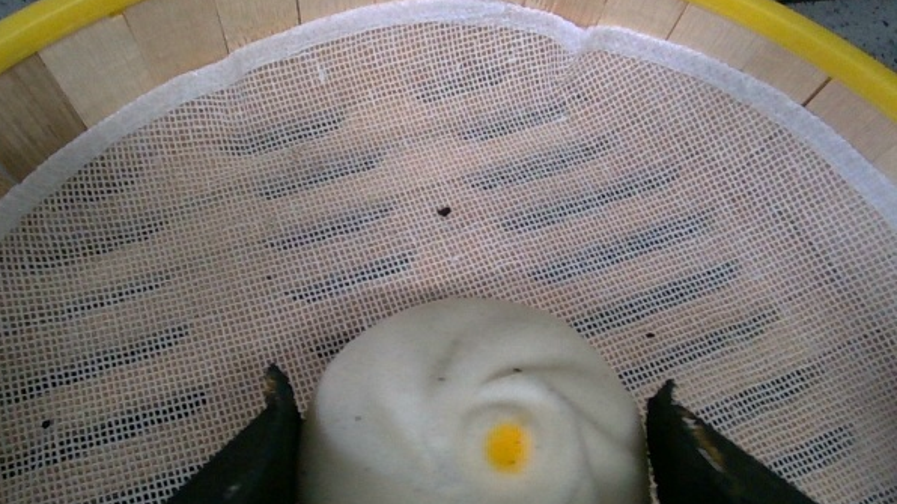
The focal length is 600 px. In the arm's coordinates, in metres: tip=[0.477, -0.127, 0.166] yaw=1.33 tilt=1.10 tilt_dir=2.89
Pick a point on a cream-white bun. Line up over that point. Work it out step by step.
Cream-white bun: pixel (468, 470)
Going straight down, the gripper lands at: (467, 414)
Error right in the image ≈ -0.003 m
Error up in the image ≈ -0.015 m
Image right, in the arm's axes = (cos(yaw), sin(yaw)) = (cos(1.33), sin(1.33)) = (0.238, 0.971)
Image up, in the arm's axes = (-sin(yaw), cos(yaw)) = (-0.971, 0.238)
Move = error right · image right + error up · image up = -0.003 · (0.238, 0.971) + (-0.015) · (-0.971, 0.238) = (0.014, -0.006) m
New position = tip + move = (0.477, -0.127) + (0.014, -0.006) = (0.491, -0.133) m
Distance to move = √(0.014² + (-0.006)²) = 0.015 m
Lined up to begin with (within 0.02 m)? 0.015 < 0.02, so yes
